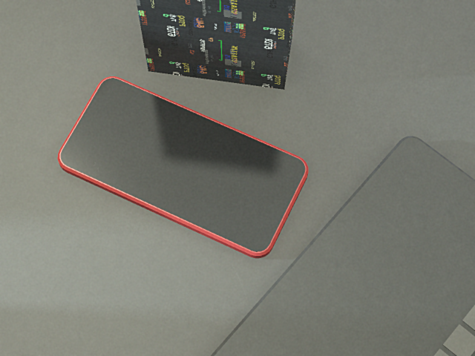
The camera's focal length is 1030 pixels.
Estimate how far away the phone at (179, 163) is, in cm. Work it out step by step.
Physical span ≈ 14.7 cm
Edge pixels: (79, 117), (289, 213)
Span in the image = √((289 - 79)² + (213 - 117)²) = 231 px
Depth = focal length · physical span / span in the image = 1030 · 14.7 / 231 = 65.5 cm
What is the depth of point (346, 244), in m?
0.623
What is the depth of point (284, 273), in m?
0.618
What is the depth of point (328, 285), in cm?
61.4
